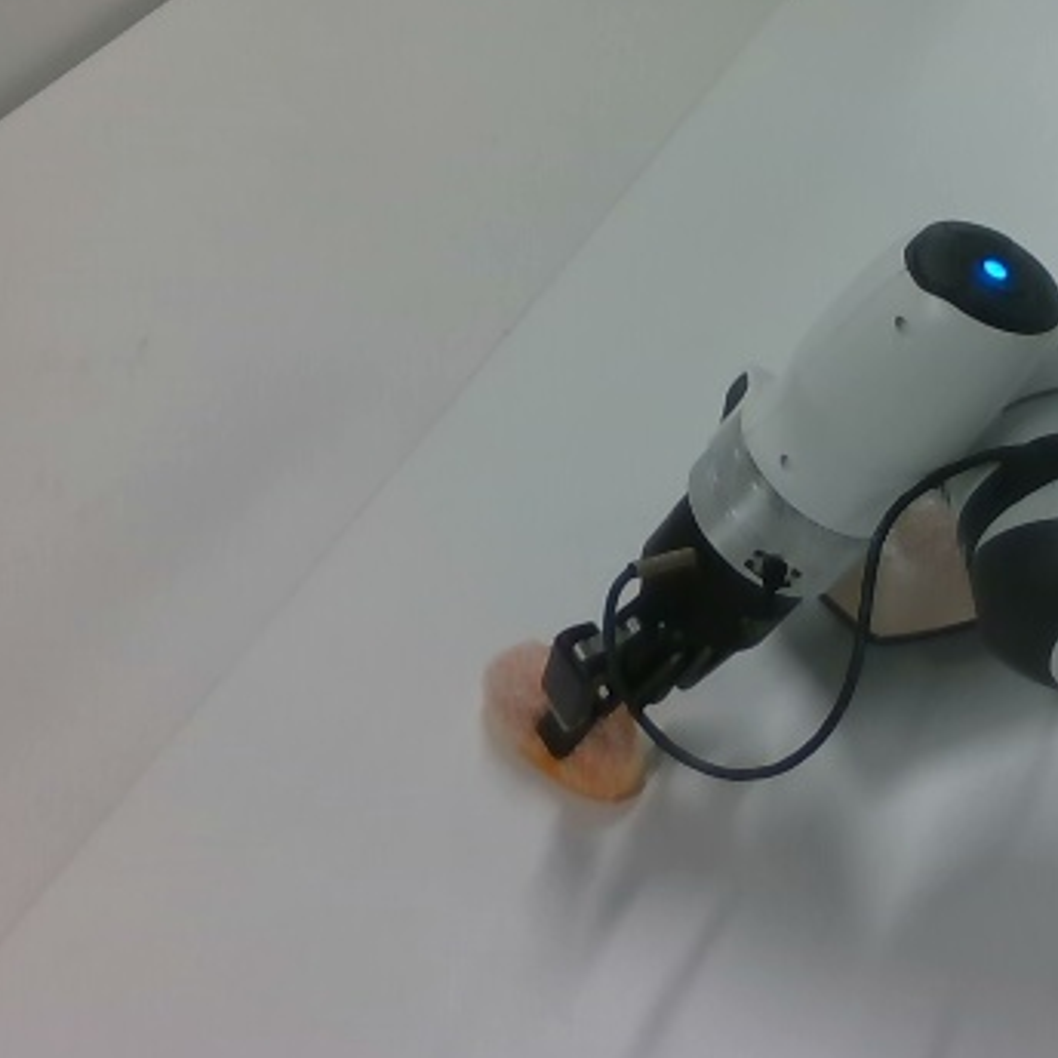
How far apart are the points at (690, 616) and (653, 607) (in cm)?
2.0
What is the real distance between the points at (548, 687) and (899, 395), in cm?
25.5
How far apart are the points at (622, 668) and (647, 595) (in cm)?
4.8
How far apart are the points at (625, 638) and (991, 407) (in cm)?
21.9
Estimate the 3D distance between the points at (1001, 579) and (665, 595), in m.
0.165
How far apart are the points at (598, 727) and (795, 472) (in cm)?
24.8
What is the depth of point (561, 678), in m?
0.887
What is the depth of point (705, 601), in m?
0.858
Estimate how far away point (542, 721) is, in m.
0.938
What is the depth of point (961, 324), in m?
0.755
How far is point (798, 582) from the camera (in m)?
0.838
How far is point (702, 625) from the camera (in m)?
0.865
